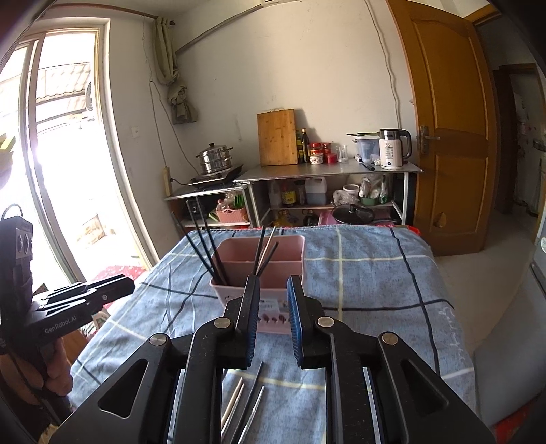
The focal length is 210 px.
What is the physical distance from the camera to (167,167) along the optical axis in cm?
148.2

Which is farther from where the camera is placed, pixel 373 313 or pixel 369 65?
pixel 369 65

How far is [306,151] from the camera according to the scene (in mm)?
1519

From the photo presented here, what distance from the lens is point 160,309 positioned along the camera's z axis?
0.415 metres

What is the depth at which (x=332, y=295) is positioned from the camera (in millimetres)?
383

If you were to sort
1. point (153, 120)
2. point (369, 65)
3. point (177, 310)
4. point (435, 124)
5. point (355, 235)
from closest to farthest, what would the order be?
point (177, 310), point (355, 235), point (435, 124), point (369, 65), point (153, 120)

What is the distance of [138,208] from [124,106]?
789mm

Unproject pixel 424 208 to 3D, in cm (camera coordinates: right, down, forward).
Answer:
(105.8, -14.5, 117.2)

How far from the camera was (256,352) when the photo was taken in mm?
302

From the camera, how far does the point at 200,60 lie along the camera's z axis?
1360 mm

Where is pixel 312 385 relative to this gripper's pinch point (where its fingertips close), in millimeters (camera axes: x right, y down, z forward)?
(56, 183, 103)

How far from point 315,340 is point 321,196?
1562mm

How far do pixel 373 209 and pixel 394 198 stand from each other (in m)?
0.202

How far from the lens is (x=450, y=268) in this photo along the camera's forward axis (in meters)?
1.146

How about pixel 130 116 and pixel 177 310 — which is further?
pixel 130 116

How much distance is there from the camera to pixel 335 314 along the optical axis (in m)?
0.344

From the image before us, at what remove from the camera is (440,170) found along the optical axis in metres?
1.013

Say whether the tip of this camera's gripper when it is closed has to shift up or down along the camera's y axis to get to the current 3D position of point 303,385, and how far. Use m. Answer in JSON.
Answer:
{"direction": "down", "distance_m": 0.184}

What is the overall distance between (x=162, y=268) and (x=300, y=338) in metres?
0.614

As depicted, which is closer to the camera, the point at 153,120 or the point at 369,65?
the point at 369,65

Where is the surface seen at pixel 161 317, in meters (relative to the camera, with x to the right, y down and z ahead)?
(-0.245, 0.196, 0.395)

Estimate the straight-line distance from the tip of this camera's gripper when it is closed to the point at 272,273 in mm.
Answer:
202

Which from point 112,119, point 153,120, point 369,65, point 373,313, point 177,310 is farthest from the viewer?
point 153,120

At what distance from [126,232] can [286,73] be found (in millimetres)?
1814

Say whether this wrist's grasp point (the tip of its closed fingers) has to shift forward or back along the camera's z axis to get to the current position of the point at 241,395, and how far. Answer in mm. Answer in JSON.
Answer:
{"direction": "forward", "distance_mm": 104}

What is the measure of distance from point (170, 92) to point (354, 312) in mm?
2012

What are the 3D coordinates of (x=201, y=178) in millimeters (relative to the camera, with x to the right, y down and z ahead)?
(-521, -377, 1464)
